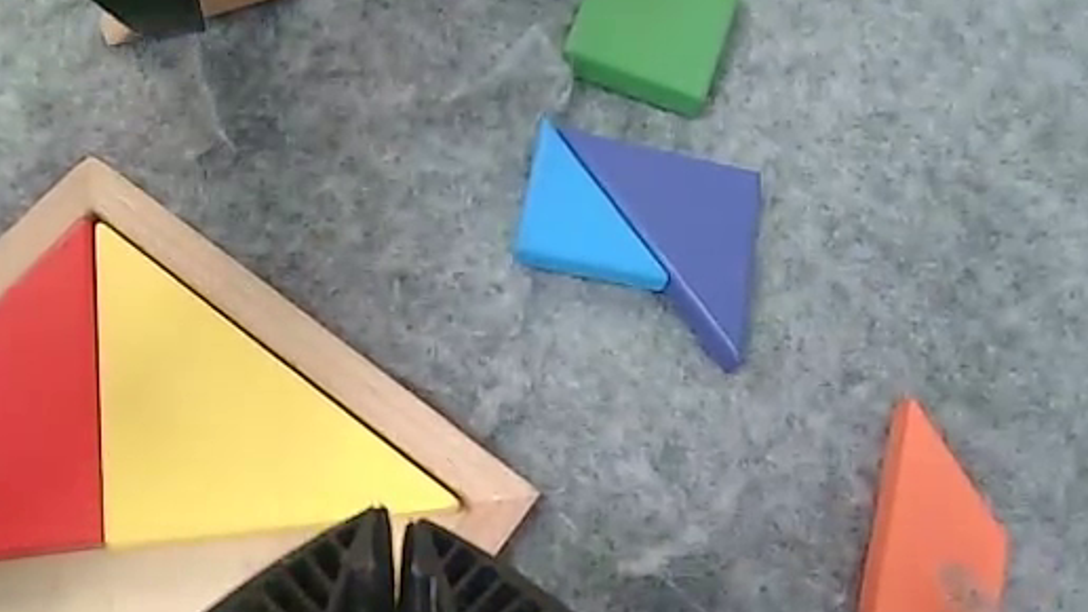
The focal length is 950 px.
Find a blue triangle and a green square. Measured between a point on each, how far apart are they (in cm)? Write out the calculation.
Blue triangle: pixel (585, 224), depth ≈ 21.3 cm
Green square: pixel (656, 26), depth ≈ 23.2 cm
Offset in the image plane ≈ 5.5 cm
Depth offset = 23.2 − 21.3 = 1.9 cm
Straight-line distance = √(offset in the image plane² + depth offset²) = √(5.5² + 1.9²) = 5.8 cm
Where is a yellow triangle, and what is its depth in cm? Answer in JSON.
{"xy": [226, 402], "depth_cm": 19.6}
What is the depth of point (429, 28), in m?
0.23
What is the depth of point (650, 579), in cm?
20.1
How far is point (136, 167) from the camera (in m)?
0.22
